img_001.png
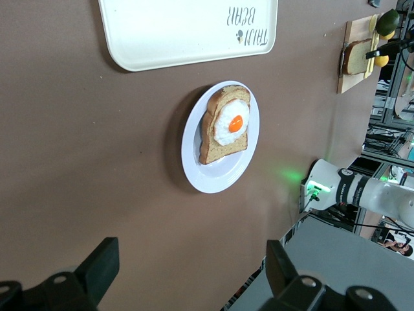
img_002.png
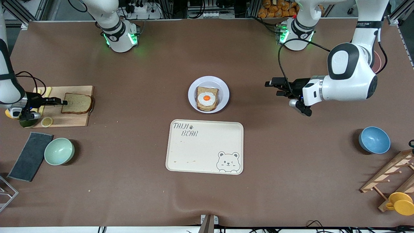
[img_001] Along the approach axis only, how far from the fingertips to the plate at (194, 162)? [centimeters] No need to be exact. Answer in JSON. {"result_cm": 29}
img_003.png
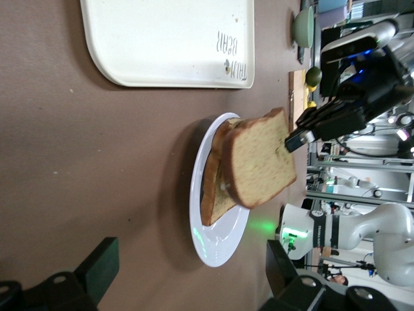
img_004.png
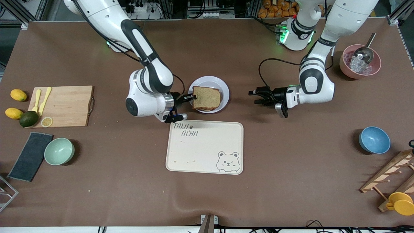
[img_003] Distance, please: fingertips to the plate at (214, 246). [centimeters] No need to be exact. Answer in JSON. {"result_cm": 19}
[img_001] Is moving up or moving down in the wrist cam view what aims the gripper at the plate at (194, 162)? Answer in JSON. {"result": "up"}
